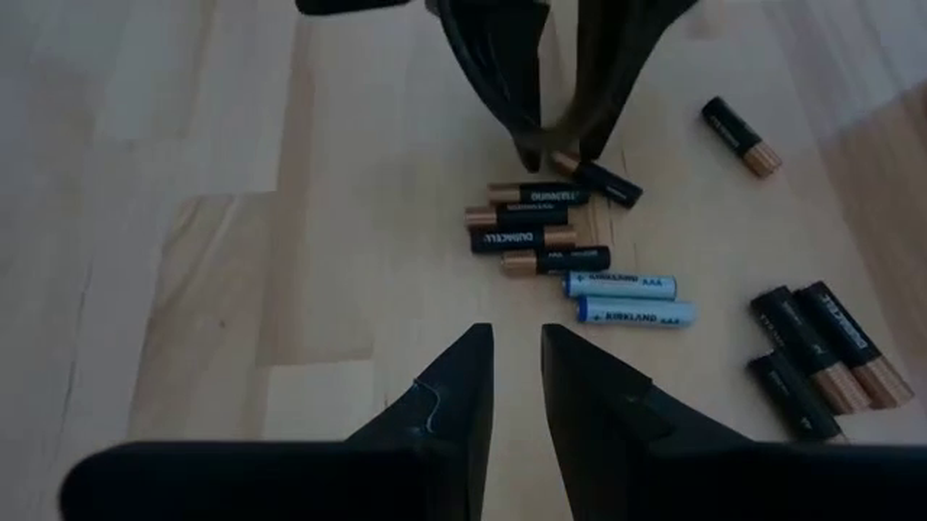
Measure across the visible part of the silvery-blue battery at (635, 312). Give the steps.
Actual size ≈ 4.4 cm
Endpoints: (576, 309), (693, 315)
Size in pixels = √((693 - 576)² + (315 - 309)²) = 117 px
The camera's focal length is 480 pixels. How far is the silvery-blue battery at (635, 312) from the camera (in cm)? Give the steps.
Depth = focal length × actual size / size in pixels = 480 × 4.4 / 117 = 18.1 cm
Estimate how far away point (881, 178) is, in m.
0.21
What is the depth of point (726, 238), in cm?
20.0
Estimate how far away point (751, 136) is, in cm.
20.8
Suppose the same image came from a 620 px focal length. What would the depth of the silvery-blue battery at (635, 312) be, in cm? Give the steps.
Depth = focal length × actual size / size in pixels = 620 × 4.4 / 117 = 23.3 cm
